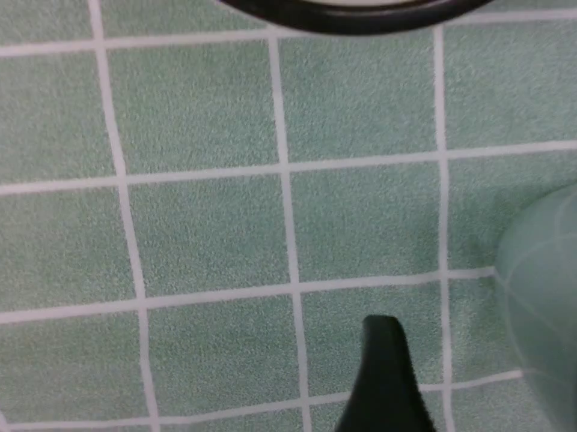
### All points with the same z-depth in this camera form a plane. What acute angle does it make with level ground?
approximately 13 degrees

